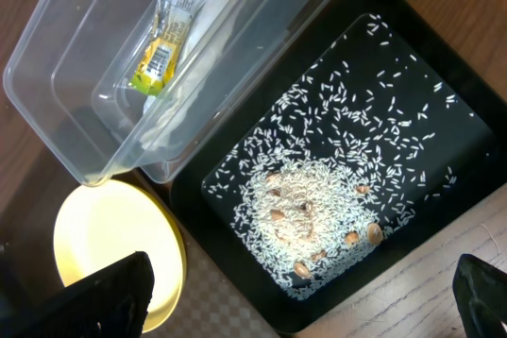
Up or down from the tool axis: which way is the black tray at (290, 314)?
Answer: down
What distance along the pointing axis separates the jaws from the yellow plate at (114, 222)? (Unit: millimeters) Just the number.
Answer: 232
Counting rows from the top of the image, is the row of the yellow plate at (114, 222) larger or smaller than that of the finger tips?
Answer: smaller
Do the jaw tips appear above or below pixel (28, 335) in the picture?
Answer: above
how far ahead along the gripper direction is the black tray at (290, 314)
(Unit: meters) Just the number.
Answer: 0.15
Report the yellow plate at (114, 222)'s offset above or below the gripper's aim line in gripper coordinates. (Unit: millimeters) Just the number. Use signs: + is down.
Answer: 139
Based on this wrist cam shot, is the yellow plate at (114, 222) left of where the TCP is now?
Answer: yes
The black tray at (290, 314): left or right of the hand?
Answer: left
